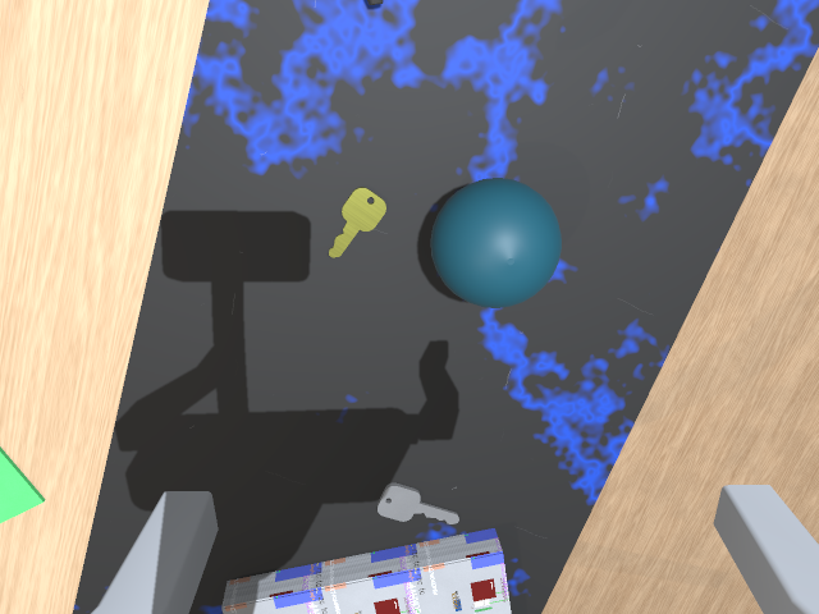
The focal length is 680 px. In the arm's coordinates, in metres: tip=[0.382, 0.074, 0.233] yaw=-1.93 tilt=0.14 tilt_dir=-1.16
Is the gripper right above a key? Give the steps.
Key: pixel (358, 218)
Where the gripper would land: (385, 224)
Gap right in the picture ≈ -0.014 m
Gap up in the picture ≈ 0.005 m
Picture right, in the arm's axes = (cos(yaw), sin(yaw)) = (cos(-1.93), sin(-1.93)) = (-0.352, -0.936)
Picture up, in the arm's axes = (-sin(yaw), cos(yaw)) = (0.936, -0.352)
Move = gap right × picture right + gap up × picture up = -0.014 × (-0.352, -0.936) + 0.005 × (0.936, -0.352) = (0.010, 0.011) m
Target = tip + move = (0.382, 0.074) + (0.010, 0.011) = (0.392, 0.085) m
Length of the move = √(0.010² + 0.011²) = 0.015 m
Lined up (within 0.02 m)? 0.015 < 0.02, so yes
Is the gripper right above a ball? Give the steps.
Ball: pixel (495, 242)
Where the gripper would land: (385, 224)
Gap right in the picture ≈ 0.048 m
Gap up in the picture ≈ 0.005 m, ignoring height (the point only appears below the landing spot because of the viewpoint)
Picture right, in the arm's axes = (cos(yaw), sin(yaw)) = (cos(-1.93), sin(-1.93)) = (-0.352, -0.936)
Picture up, in the arm's axes = (-sin(yaw), cos(yaw)) = (0.936, -0.352)
Move = gap right × picture right + gap up × picture up = 0.048 × (-0.352, -0.936) + 0.005 × (0.936, -0.352) = (-0.012, -0.047) m
Target = tip + move = (0.382, 0.074) + (-0.012, -0.047) = (0.370, 0.027) m
Length of the move = √((-0.012)² + (-0.047)²) = 0.049 m
Lined up (within 0.02 m)? 0.049 ≥ 0.02, so no
